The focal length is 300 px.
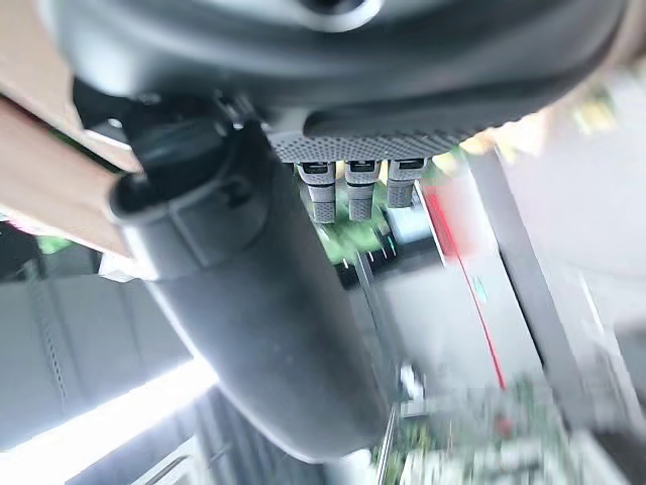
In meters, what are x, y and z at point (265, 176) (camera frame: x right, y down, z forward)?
(-0.011, -0.015, 0.061)

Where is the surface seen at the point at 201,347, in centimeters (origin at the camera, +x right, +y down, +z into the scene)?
(-2.7, 2.2, 6.9)

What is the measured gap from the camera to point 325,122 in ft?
0.20

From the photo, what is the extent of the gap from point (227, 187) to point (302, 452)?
81 millimetres

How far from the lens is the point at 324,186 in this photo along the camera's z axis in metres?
0.15

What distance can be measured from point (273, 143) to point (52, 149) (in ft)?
0.85

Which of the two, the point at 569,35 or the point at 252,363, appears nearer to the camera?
the point at 569,35

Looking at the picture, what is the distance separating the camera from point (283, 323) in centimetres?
6.9

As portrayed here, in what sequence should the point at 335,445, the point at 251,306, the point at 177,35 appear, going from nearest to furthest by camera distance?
the point at 177,35 < the point at 251,306 < the point at 335,445

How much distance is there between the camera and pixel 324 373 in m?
0.08

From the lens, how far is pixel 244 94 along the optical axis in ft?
0.17

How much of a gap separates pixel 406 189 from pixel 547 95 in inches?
3.66

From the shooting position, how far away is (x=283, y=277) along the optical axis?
67 millimetres

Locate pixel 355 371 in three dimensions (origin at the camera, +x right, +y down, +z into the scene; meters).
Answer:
(0.009, 0.034, 0.088)

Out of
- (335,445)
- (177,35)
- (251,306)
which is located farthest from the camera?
(335,445)

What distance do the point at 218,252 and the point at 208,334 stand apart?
20 mm

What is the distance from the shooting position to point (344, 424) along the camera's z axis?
90 mm

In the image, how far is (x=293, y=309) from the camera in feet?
0.23

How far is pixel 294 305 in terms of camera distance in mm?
70

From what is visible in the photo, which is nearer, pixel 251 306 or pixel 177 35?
pixel 177 35

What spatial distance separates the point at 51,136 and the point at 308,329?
28.1 centimetres

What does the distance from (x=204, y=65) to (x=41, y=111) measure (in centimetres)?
22.1
